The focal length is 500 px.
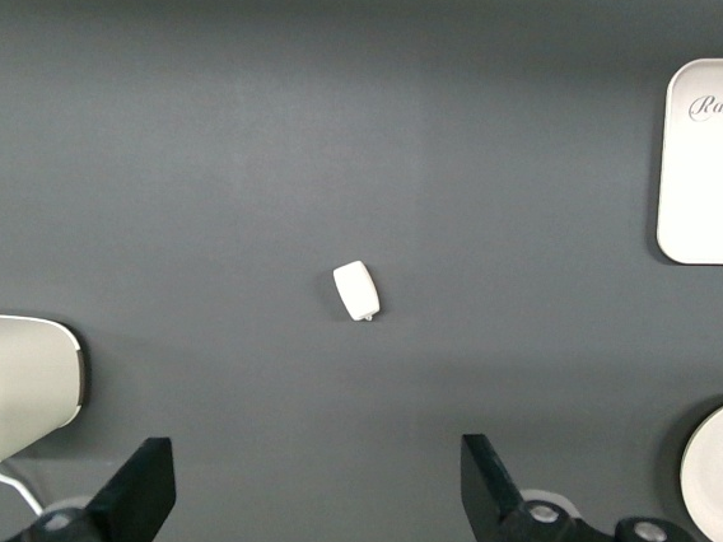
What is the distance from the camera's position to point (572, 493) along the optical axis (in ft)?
1.939

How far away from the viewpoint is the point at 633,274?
569 mm

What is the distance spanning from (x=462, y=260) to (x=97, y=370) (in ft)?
1.524

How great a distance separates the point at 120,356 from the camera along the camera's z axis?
0.595 m

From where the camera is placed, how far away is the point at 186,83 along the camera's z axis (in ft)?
1.861

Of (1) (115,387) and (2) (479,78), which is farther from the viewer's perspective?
(1) (115,387)

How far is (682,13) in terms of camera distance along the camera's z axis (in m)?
0.545

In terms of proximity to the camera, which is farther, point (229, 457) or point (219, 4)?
point (229, 457)

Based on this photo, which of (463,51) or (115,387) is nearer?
(463,51)

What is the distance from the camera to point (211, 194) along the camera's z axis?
1.891 feet

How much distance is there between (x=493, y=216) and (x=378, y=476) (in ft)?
1.116

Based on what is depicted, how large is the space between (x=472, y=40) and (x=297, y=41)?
197 millimetres

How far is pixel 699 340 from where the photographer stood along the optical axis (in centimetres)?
57.3

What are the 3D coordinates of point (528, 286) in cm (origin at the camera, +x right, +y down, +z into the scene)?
(19.3, 1.9, 57.4)

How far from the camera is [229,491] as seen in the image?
605 mm

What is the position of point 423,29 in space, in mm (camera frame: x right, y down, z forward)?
(69, -269, 555)

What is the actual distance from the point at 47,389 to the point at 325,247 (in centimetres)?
34.1

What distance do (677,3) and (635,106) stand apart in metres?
0.114

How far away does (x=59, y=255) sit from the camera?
587 mm

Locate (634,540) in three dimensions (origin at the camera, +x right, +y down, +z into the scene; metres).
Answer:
(0.053, 0.052, 0.095)

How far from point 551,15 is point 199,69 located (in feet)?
1.310
